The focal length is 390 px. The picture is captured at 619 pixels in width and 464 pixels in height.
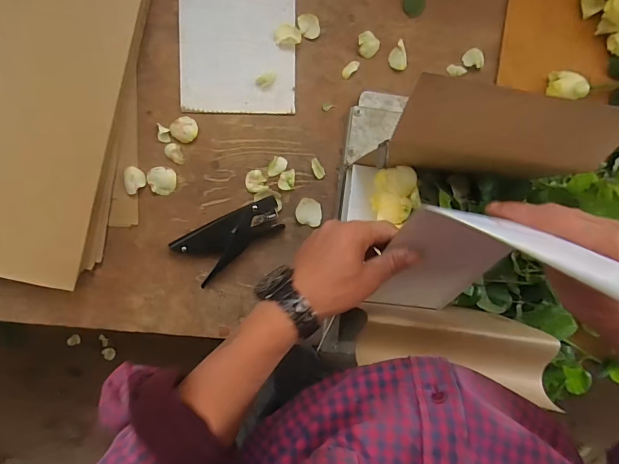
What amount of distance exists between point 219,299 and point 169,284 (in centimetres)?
7.4

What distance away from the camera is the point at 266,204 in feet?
1.715

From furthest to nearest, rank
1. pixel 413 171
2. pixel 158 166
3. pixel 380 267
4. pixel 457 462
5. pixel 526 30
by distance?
pixel 526 30, pixel 158 166, pixel 413 171, pixel 380 267, pixel 457 462

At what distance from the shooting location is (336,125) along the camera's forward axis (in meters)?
0.547

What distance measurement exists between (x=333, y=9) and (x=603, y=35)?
1.275ft

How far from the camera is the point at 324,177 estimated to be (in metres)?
0.545

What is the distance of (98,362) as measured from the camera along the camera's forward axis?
1.206 m

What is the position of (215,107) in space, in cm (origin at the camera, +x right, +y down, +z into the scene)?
(-12.9, -17.0, 52.4)

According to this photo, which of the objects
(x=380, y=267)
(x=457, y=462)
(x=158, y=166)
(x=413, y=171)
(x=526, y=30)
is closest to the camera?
(x=457, y=462)

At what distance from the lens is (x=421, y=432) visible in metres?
0.270

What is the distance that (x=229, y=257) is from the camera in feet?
1.734

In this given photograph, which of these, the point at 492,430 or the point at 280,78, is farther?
the point at 280,78

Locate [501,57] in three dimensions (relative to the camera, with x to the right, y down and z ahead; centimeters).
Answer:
(27.2, -25.0, 57.2)

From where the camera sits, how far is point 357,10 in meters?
0.541

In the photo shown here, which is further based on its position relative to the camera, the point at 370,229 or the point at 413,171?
the point at 413,171

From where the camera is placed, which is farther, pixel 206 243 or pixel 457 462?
pixel 206 243

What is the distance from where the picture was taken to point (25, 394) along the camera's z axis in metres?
1.184

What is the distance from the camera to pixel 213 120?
1.716 feet

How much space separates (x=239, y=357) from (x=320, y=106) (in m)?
0.366

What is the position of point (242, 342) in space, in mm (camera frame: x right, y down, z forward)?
(-56, 91, 318)

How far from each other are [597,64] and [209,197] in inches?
23.07

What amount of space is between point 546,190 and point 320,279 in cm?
38.7

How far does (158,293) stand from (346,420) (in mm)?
340
